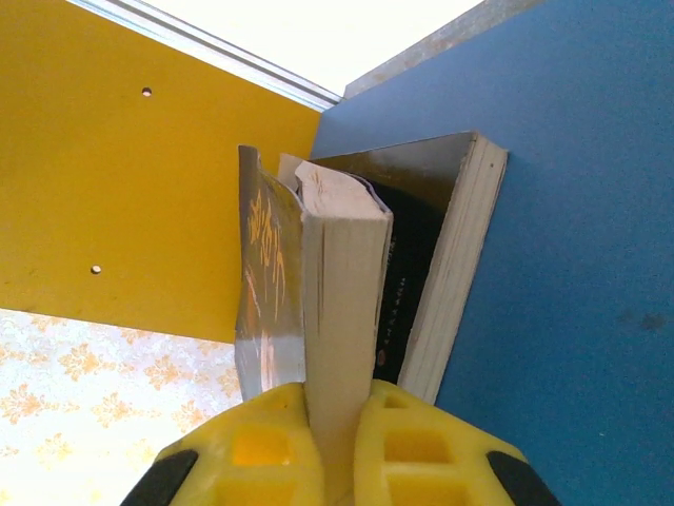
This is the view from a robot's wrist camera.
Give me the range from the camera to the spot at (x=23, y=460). 61.9 centimetres
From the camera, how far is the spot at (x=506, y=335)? 12.9 centimetres
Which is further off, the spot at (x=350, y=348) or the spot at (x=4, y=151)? The spot at (x=4, y=151)
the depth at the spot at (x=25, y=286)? 26.5 centimetres
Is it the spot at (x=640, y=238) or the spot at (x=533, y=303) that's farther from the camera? The spot at (x=533, y=303)
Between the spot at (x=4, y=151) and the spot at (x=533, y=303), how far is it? 30.7 centimetres
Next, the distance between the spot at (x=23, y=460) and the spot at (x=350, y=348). 79.1 centimetres
